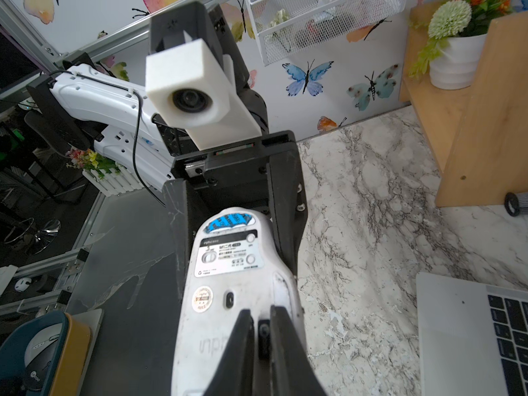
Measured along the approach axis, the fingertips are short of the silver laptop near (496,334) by 143 mm.
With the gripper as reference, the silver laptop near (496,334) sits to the right.
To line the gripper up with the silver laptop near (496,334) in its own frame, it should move 345 mm to the right and 222 mm down.
